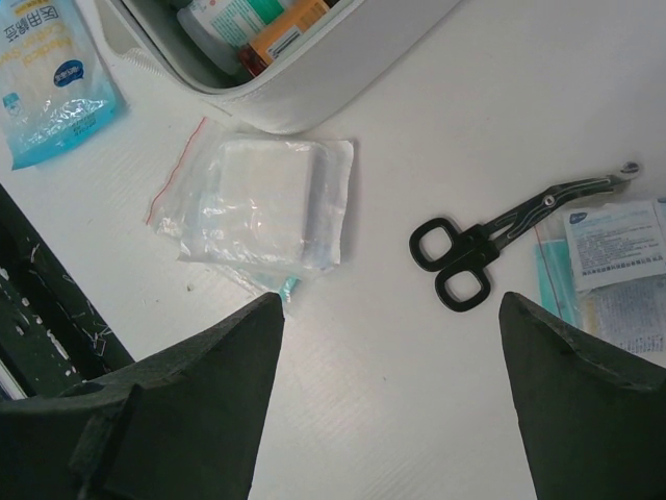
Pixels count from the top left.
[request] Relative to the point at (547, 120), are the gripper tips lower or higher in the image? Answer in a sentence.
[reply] In the image, the gripper tips appear lower than the point at (547, 120).
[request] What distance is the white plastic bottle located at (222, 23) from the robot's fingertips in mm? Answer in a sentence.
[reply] From the end effector fingertips to the white plastic bottle located at (222, 23) it is 215 mm.
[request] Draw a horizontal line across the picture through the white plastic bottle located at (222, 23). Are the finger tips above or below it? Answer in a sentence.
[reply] In the picture, the finger tips are below the white plastic bottle located at (222, 23).
